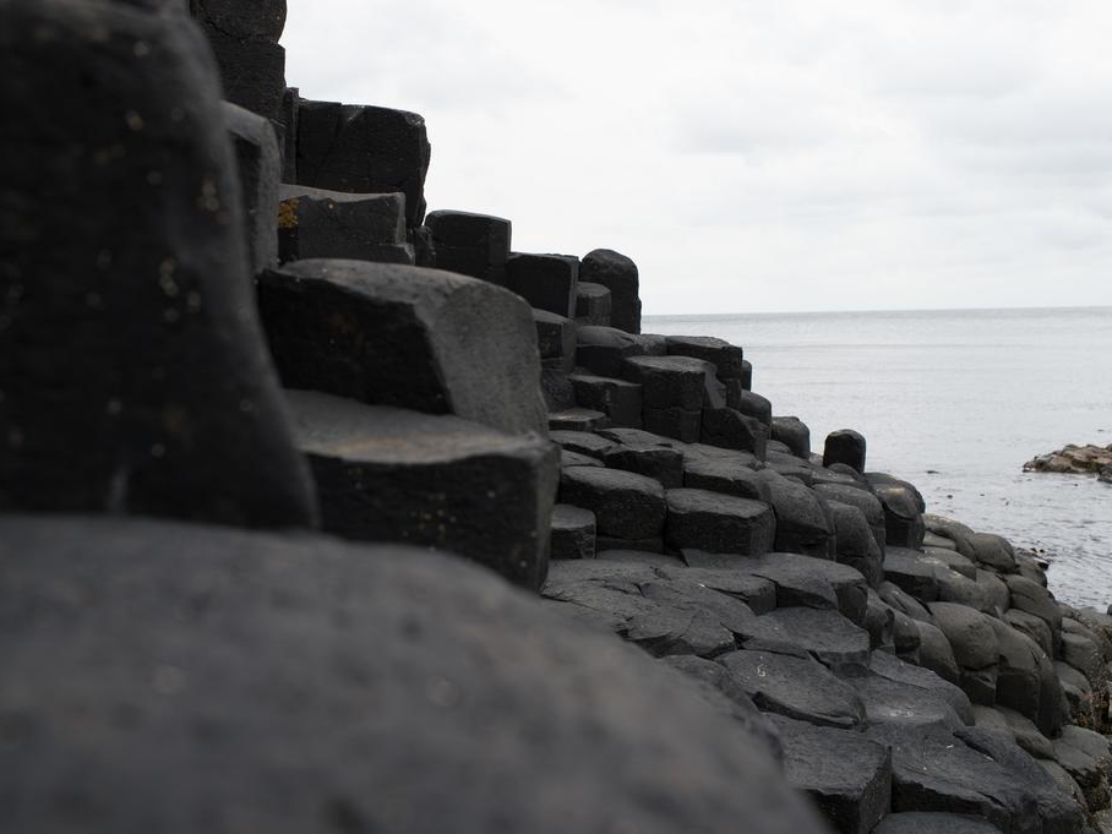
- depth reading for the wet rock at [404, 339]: 8 ft
